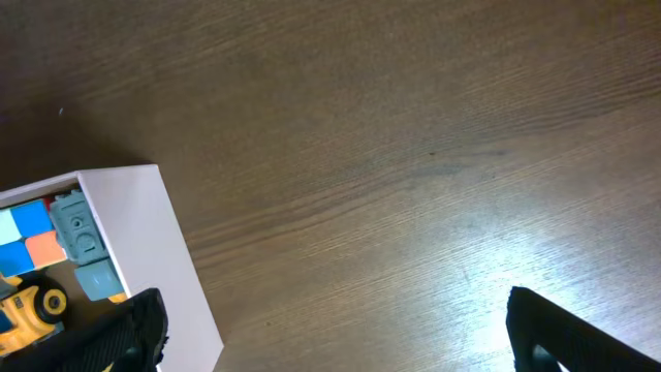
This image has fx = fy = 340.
how far in front of the tool tip is the yellow toy vehicle at (33, 308), along the approach The yellow toy vehicle at (33, 308) is 132 mm ahead.
Compute the x-y correction (end-effector frame, no approach) needed to point the gripper at the yellow toy vehicle at (33, 308). 242 mm to the left and 134 mm down should do it.
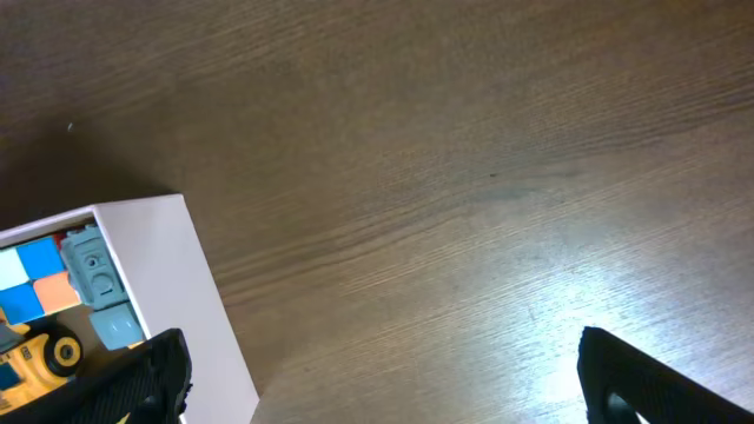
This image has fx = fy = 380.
how far in front of the tool tip is the yellow toy vehicle at (40, 353), along the approach The yellow toy vehicle at (40, 353) is 133 mm ahead.
Compute the x-y correction (end-effector frame, no approach) needed to point the gripper at the yellow toy vehicle at (40, 353). 242 mm to the left and 137 mm down should do it.
